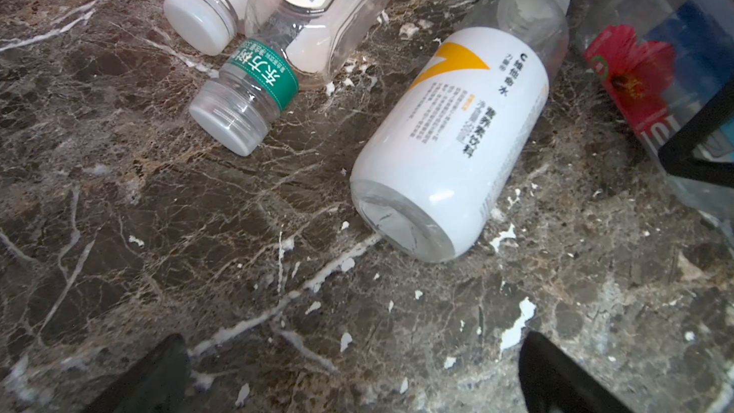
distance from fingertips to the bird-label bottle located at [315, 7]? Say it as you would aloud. Six inches
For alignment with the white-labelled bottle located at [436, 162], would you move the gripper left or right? Right
